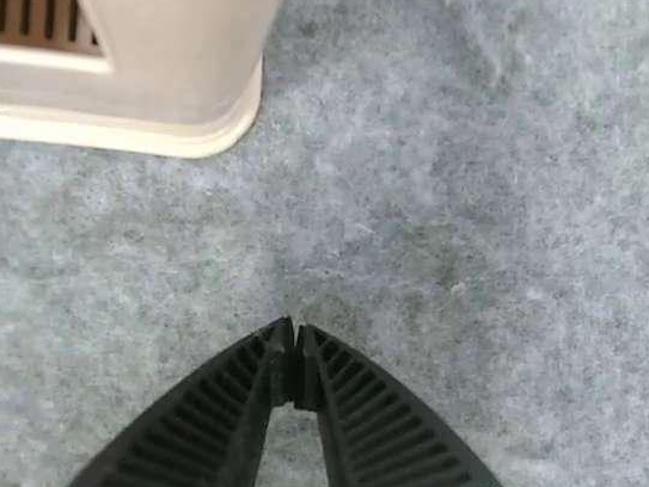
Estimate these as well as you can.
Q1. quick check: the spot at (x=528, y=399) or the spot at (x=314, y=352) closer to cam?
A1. spot at (x=314, y=352)

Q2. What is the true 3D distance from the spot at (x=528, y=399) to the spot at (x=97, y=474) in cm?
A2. 12.0

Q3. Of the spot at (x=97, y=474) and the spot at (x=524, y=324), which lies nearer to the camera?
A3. spot at (x=97, y=474)

